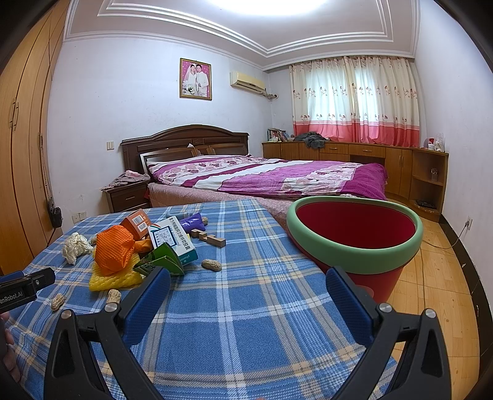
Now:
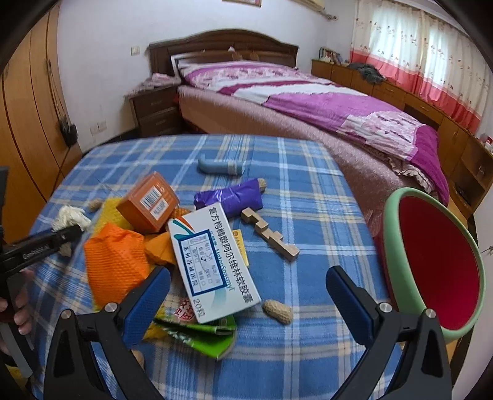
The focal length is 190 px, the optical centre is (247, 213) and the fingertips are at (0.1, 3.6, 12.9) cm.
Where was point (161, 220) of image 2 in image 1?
[143, 233]
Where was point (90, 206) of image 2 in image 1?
[92, 241]
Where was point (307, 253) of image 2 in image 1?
[233, 243]
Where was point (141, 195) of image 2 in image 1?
[132, 217]
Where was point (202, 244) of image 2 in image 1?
[165, 231]
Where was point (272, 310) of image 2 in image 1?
[207, 263]
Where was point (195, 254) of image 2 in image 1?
[161, 235]
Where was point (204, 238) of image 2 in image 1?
[166, 229]
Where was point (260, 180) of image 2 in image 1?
[203, 217]
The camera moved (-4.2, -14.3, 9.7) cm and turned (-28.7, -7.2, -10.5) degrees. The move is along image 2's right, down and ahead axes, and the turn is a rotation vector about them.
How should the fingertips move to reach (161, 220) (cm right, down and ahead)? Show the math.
In image 1: (143, 233)
Lens distortion: large, but it has little effect on this depth
With the camera's turn undone = (143, 233) rotated by (28.7, 7.2, 10.5) degrees = (171, 117)
Disparity in y = 117 - 220 = -103 px
Pixels from centre = 117 - 213 = -96 px
Depth = (focal length * move down - pixels from centre * move ahead) / disparity = (190 * (-14.3) - (-96) * 9.7) / (-103) = (-2717 - (-931.2)) / (-103) = -1785.8 / (-103) = 17.3 cm
Right of the camera ≈ -8.5 cm
Down from the camera ≈ 0.6 cm
From the fingertips = (right, down, depth) - fingertips = (-8.5, 0.6, 17.3) - (0.1, 3.6, 12.9) = (-8.6, -3.0, 4.4) cm
Between the fingers? no
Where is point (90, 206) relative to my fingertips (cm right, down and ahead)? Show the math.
In image 1: (92, 241)
Lens distortion: large, but it has little effect on this depth
With the camera's turn undone = (92, 241) rotated by (28.7, 7.2, 10.5) degrees = (123, 117)
Disparity in y = 117 - 206 = -89 px
Pixels from centre = 117 - 213 = -96 px
Depth = (focal length * move down - pixels from centre * move ahead) / disparity = (190 * (-14.3) - (-96) * 9.7) / (-89) = (-2717 - (-931.2)) / (-89) = -1785.8 / (-89) = 20.1 cm
Right of the camera ≈ -22.3 cm
Down from the camera ≈ -1.0 cm
From the fingertips = (right, down, depth) - fingertips = (-22.3, -1.0, 20.1) - (0.1, 3.6, 12.9) = (-22.4, -4.6, 7.2) cm
Between the fingers? no
